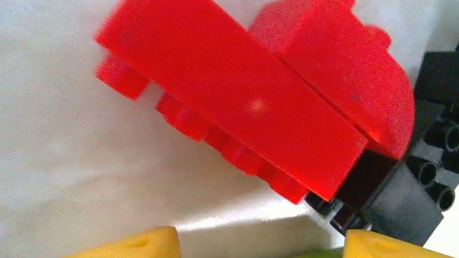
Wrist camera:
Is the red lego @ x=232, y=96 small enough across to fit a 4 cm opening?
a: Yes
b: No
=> a: Yes
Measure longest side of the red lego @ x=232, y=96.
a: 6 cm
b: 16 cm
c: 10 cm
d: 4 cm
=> a: 6 cm
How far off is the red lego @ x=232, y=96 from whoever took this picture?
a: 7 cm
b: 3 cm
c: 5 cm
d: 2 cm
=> a: 7 cm
